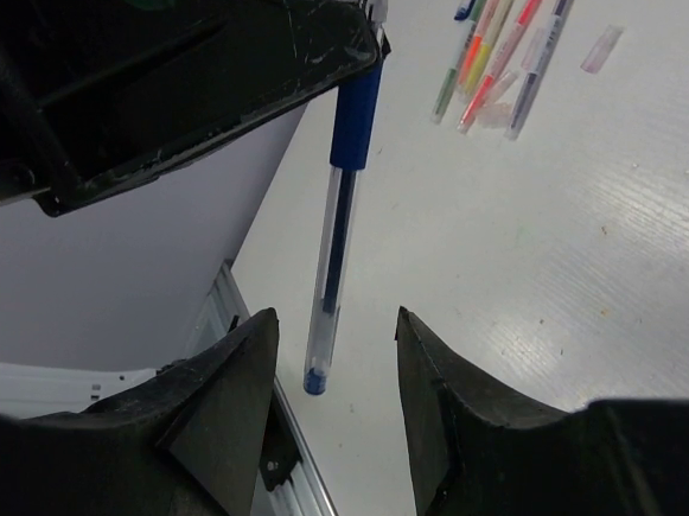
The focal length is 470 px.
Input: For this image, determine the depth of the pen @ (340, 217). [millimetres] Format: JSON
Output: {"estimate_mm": 136}
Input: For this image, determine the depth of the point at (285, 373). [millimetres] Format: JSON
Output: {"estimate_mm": 591}
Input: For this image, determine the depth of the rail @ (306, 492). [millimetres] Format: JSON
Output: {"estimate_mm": 500}
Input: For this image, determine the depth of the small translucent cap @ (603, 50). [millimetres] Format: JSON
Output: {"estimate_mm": 339}
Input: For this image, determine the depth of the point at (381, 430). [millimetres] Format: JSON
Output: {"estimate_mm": 437}
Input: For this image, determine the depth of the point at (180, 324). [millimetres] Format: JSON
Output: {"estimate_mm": 851}
